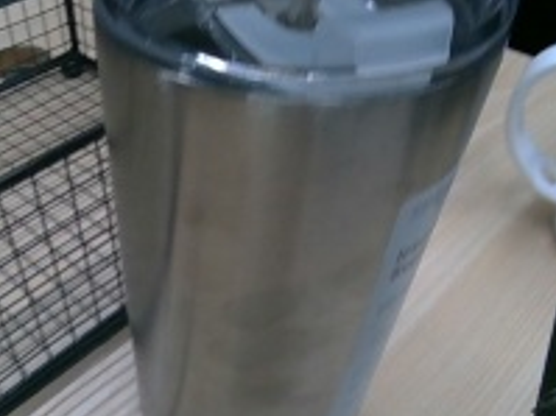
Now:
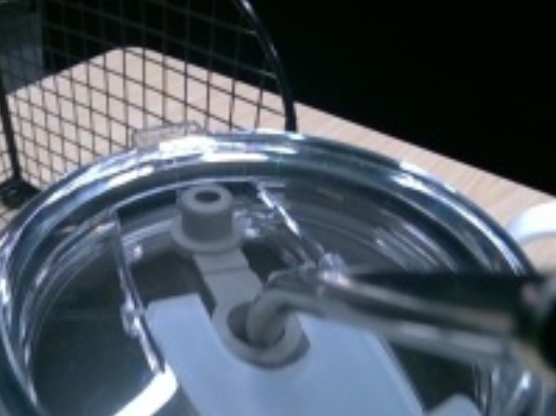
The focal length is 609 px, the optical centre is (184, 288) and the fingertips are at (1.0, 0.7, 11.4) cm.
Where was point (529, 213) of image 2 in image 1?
[544, 53]
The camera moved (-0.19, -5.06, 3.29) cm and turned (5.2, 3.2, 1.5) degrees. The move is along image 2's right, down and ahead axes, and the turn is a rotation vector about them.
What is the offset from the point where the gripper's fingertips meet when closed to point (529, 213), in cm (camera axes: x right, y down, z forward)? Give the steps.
Match in image 1: (544, 53)
Lens distortion: small
Without the rotation = (544, 53) rotated by (-5.2, -3.2, -1.5) degrees = (485, 112)
Disparity in y = 112 - 213 = -101 px
Pixels from centre = 112 - 288 = -176 px
Depth = (focal length * move down - pixels from centre * move ahead) / disparity = (609 * (-5.06) - (-176) * 3.29) / (-101) = (-3081.54 - (-579.04)) / (-101) = -2502.5 / (-101) = 24.8 cm
Right of the camera: about 14.2 cm
Down from the camera: about -3.1 cm
Offset = (right, down, depth) - fingertips = (14.2, -3.1, 24.8) - (1.0, 0.7, 11.4) = (13.2, -3.8, 13.4) cm
Would the fingertips close on that exact spot? no
